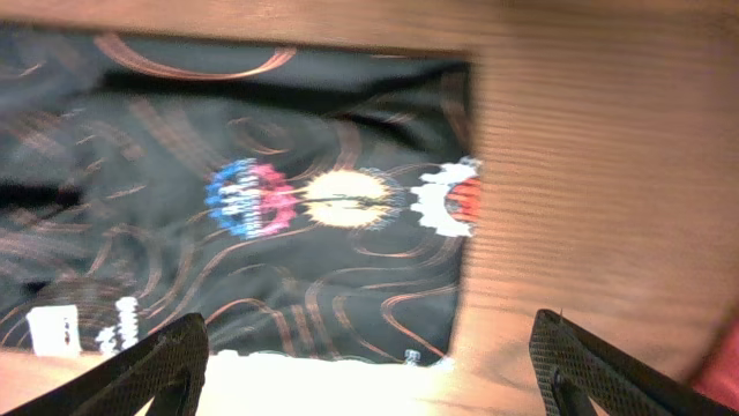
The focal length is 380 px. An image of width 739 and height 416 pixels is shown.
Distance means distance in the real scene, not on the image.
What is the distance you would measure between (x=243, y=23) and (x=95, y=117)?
0.094m

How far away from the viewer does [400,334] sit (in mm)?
233

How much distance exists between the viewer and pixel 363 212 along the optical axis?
0.201 m

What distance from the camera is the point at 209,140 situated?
0.651ft

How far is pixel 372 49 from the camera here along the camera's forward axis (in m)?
0.183

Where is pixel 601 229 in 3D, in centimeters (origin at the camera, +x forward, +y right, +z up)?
(21.2, 13.4, -1.3)

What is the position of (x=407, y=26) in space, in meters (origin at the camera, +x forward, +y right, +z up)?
(0.179, 0.020, 0.086)

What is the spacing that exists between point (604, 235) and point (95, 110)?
28.6cm

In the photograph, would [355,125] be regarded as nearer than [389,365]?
Yes

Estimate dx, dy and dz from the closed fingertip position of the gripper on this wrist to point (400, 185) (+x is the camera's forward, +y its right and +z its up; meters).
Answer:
(0.105, 0.018, 0.046)

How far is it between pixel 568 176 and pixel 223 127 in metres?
0.186

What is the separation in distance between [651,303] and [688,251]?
0.037 metres

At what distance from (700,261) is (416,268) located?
0.166 meters

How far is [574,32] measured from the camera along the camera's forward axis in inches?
7.04

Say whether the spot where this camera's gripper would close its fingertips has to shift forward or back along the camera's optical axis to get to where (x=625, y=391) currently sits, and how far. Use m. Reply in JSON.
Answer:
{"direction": "back", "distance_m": 0.034}

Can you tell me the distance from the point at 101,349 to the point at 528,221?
28.1 cm

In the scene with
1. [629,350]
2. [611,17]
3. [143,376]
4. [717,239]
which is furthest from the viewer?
[629,350]

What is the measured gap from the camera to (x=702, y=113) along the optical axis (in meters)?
0.190

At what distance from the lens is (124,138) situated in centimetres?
19.9

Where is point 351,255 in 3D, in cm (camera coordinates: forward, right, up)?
(21.8, -0.8, -2.9)

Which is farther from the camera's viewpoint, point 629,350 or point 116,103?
point 629,350

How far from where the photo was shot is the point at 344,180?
197 mm

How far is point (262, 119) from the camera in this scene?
193 millimetres

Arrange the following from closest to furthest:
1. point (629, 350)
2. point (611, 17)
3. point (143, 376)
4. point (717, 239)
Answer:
point (143, 376) < point (611, 17) < point (717, 239) < point (629, 350)

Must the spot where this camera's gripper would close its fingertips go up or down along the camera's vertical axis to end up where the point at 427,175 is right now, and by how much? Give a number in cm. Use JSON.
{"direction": "up", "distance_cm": 5.1}

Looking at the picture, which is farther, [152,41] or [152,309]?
[152,309]

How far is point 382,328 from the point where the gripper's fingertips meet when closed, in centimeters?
14.2
